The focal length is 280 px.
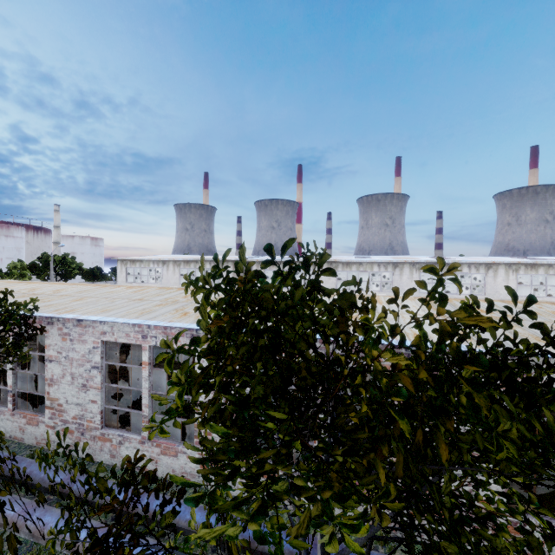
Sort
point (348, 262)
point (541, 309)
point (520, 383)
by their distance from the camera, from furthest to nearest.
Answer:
point (348, 262) → point (541, 309) → point (520, 383)

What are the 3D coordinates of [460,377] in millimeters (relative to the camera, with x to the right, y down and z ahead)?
(967, 530, 1470)

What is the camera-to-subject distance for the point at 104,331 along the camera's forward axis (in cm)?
956

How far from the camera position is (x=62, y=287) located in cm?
1611

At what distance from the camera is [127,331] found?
30.5ft

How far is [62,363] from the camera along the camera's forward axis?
1009 cm

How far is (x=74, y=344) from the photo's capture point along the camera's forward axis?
993cm

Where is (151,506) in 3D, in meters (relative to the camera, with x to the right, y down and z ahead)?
(-2.95, 5.35, 6.50)

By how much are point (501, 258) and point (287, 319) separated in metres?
34.3

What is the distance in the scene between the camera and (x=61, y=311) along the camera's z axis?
1051 centimetres

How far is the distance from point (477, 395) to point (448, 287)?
152ft

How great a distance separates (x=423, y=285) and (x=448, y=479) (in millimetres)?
1168

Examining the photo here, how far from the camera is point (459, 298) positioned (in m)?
11.9

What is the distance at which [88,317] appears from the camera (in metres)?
9.62

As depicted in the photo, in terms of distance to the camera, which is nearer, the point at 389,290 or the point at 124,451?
the point at 124,451

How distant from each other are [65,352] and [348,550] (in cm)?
1095

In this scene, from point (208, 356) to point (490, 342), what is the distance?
7821 mm

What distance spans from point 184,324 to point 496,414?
818 centimetres

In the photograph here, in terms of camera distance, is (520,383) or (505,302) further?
(505,302)

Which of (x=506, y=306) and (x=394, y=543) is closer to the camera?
(x=506, y=306)

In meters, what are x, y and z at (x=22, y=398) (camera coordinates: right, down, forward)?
(-12.87, 6.12, 14.03)

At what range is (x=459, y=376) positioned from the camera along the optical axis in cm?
147

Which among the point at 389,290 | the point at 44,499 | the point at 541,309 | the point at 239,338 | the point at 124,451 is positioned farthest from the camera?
the point at 389,290
